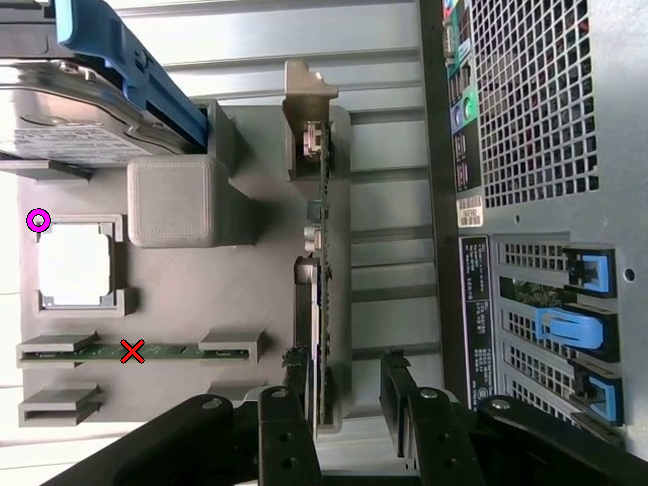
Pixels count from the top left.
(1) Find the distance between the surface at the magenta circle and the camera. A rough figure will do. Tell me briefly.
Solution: 10 in, roughly.
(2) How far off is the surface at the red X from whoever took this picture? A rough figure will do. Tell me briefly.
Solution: Approximately 10 in.
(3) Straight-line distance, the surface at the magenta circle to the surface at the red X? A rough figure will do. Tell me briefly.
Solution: Somewhere around 4 in.
